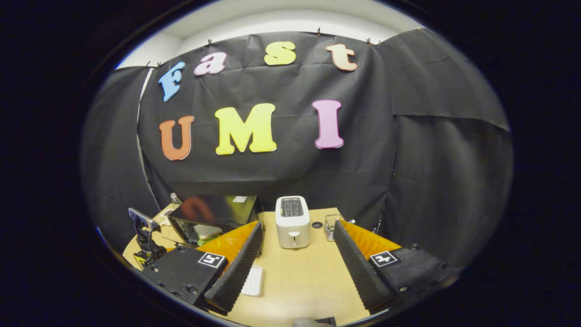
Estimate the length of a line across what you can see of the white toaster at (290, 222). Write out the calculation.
Actual size ≈ 11.7 cm
Edges: (275, 222), (310, 222)
Apparent size = 310 - 275 = 35 px
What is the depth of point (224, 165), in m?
0.782
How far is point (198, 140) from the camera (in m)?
0.738
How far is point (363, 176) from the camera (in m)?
0.824
